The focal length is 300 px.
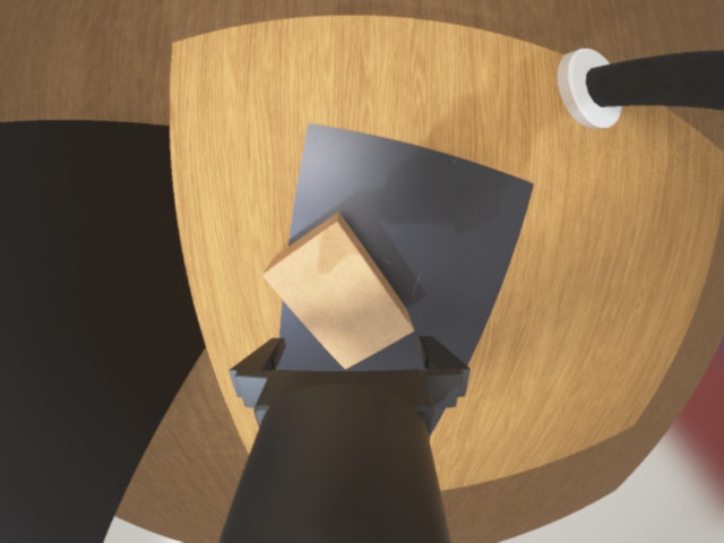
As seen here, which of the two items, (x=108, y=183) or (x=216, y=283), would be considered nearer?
(x=216, y=283)

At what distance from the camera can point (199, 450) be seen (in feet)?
4.539

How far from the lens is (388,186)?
251 mm

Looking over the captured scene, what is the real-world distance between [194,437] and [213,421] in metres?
0.269

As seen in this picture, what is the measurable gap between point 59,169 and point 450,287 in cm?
65.5

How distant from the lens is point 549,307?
31.1 cm

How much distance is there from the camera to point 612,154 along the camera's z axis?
242mm

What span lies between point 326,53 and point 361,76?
0.038m

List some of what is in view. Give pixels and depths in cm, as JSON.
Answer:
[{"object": "box", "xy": [338, 292], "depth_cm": 23.8}]

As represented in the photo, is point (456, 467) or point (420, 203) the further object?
point (456, 467)

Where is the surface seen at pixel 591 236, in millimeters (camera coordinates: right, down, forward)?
(275, -41, 279)

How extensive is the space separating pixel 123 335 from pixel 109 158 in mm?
391

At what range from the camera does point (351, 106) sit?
0.739 ft

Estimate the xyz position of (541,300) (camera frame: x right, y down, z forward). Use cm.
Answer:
(21.3, 3.4, 30.6)

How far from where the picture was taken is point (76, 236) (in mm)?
368

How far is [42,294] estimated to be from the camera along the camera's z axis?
0.925 ft

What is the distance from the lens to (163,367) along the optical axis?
65.2 centimetres

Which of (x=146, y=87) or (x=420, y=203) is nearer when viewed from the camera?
(x=420, y=203)
